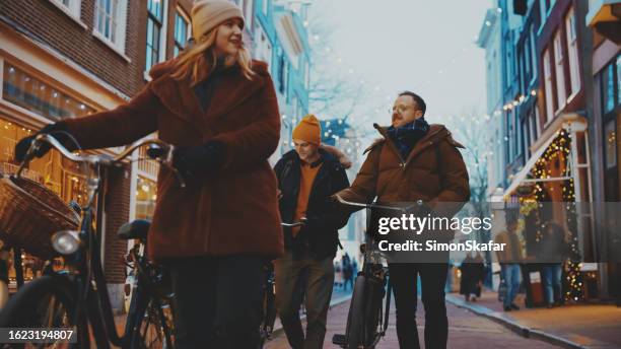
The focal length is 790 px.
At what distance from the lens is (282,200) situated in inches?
242

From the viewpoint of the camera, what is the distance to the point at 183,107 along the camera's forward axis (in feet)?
11.1

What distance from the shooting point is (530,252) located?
58.2 ft

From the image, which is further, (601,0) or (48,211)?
(601,0)

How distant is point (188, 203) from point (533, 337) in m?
7.54

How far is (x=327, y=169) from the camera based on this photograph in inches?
242

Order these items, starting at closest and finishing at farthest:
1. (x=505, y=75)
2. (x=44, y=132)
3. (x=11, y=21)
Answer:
(x=44, y=132), (x=11, y=21), (x=505, y=75)

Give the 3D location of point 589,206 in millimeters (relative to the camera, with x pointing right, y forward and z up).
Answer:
(6174, 17500, -708)

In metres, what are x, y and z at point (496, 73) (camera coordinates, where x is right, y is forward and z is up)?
(8.99, 38.12, 4.88)

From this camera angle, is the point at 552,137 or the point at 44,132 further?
the point at 552,137

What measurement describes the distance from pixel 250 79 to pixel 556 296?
44.5ft

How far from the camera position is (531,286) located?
1588cm

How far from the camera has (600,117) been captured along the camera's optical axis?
1680cm

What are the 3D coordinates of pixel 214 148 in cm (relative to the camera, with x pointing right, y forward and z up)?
(-38, 310, 10)

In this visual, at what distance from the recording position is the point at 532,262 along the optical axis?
1573 centimetres

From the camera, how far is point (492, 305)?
60.0ft

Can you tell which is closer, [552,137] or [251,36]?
[552,137]

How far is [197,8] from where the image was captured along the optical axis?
3.55 metres

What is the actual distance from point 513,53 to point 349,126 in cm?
742

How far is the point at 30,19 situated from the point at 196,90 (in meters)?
7.68

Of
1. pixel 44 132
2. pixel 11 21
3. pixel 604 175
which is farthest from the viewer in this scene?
pixel 604 175

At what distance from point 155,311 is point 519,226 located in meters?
16.4

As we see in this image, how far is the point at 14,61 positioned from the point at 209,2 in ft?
23.4
